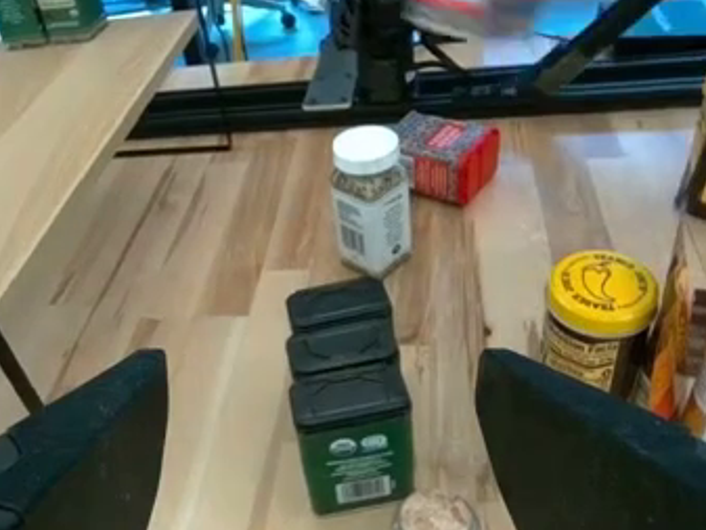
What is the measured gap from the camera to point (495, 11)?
1.071ft

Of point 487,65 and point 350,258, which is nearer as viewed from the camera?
point 350,258

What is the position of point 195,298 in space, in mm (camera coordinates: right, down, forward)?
(-126, 27, 526)

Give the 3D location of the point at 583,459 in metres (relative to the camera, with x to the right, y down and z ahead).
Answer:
(0.025, 0.022, 0.080)

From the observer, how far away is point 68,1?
0.548 metres

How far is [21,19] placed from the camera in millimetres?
559

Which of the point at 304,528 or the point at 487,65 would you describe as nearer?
the point at 304,528

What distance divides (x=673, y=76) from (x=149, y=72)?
0.508 m

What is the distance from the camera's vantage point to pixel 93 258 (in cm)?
57.8

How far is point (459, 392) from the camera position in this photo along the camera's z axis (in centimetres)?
43.7

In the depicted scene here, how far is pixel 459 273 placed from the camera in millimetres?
522

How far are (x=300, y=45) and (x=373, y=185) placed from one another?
2615 millimetres

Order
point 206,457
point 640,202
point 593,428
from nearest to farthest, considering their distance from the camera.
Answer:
1. point 593,428
2. point 206,457
3. point 640,202

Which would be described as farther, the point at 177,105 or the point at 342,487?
the point at 177,105

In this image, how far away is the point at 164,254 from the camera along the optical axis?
574 mm

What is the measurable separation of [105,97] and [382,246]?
23.3cm

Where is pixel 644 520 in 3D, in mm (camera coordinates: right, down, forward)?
(28, 25, 70)

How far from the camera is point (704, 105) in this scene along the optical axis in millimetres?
510

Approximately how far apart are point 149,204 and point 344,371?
363mm

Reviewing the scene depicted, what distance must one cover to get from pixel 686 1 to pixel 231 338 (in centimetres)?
66.0

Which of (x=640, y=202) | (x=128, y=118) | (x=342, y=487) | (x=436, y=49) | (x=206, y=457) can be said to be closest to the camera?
(x=342, y=487)

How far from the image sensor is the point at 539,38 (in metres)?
0.823

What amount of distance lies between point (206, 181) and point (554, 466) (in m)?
0.607
